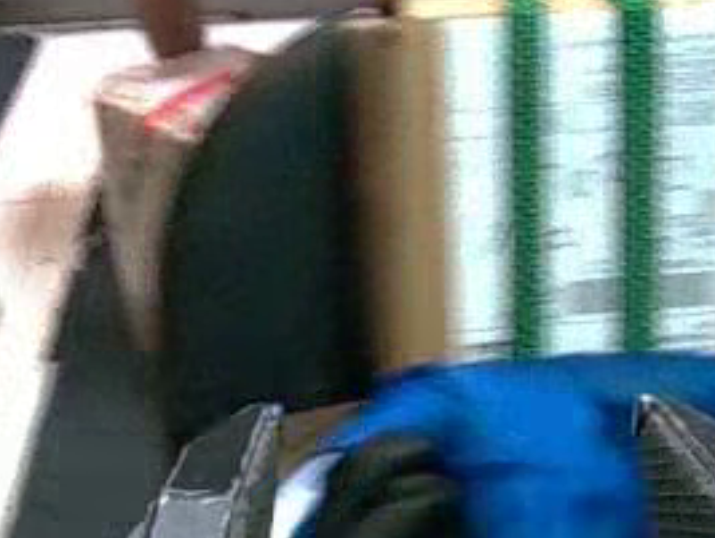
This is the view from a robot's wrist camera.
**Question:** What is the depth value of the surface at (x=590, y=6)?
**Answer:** 0.364 meters

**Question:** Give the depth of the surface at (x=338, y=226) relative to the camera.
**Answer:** 0.472 meters

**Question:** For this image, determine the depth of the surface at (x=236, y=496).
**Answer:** 0.087 meters

